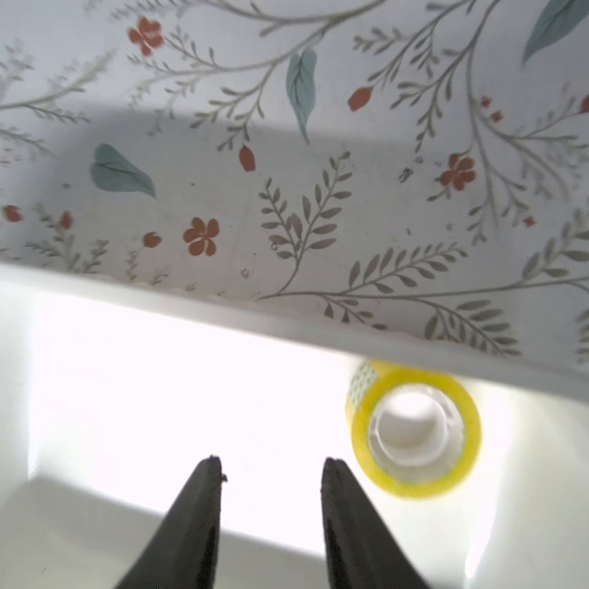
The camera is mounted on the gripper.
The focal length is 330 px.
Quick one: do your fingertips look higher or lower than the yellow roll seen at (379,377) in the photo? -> The fingertips are lower in the photo.
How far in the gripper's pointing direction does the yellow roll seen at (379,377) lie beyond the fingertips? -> 0.036 m in the pointing direction.
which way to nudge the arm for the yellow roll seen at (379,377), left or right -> Hmm, right.
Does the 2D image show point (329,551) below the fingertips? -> Yes.
